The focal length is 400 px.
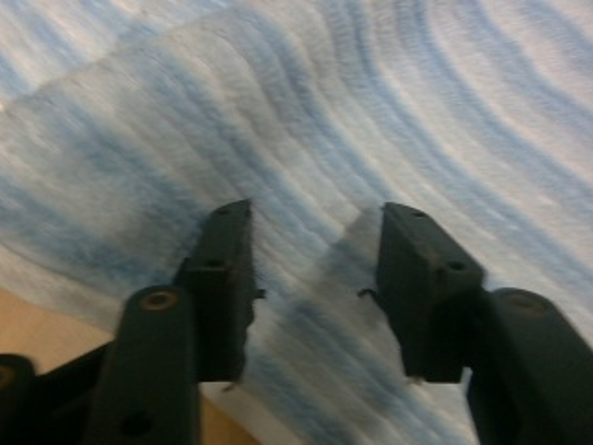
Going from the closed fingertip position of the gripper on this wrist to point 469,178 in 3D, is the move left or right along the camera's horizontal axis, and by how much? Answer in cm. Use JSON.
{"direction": "right", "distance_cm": 3.9}

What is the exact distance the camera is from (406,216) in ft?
0.30

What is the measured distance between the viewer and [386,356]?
0.316 ft

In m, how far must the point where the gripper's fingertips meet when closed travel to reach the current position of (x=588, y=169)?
0.08

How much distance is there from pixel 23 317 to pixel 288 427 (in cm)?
7.5

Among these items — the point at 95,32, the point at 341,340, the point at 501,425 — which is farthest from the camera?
the point at 95,32

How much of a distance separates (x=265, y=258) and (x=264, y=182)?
21mm

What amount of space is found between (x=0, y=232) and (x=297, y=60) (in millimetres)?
89

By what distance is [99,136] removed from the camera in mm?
104

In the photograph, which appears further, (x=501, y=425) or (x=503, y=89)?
(x=503, y=89)

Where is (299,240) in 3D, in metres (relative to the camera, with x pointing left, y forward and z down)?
(-0.001, 0.103, 0.004)

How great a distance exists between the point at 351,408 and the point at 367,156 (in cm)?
6.4

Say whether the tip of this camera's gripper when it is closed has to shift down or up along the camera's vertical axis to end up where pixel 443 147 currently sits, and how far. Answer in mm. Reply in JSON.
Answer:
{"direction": "up", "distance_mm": 27}

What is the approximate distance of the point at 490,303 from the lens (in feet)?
0.23

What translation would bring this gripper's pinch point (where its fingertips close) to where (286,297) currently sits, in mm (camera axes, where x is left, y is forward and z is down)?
(7, -15, 11)

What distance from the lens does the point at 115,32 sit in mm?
119

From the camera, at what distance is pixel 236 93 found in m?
0.11

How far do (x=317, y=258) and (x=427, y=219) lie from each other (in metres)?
0.03

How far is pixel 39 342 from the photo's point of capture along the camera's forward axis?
0.10 meters

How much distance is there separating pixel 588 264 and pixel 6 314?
16.4 centimetres

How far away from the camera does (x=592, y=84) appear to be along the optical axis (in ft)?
0.40

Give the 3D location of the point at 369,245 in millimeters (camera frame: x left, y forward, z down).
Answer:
(-19, 104, 6)

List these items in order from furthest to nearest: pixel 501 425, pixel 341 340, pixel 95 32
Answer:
pixel 95 32
pixel 341 340
pixel 501 425

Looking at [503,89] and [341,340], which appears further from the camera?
[503,89]

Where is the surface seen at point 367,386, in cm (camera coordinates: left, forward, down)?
(-1.7, 9.5, 3.8)

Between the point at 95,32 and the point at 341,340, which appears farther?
the point at 95,32

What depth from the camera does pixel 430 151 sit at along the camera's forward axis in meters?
0.11
